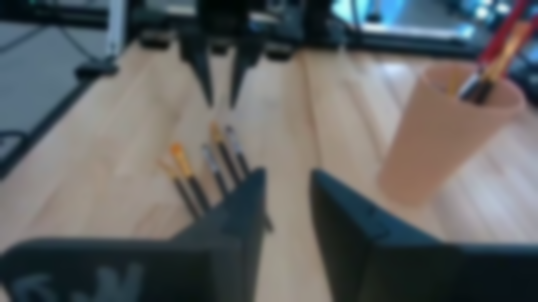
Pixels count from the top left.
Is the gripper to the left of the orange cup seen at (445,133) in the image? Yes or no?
Yes.
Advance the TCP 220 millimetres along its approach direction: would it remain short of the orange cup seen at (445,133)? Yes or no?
No.
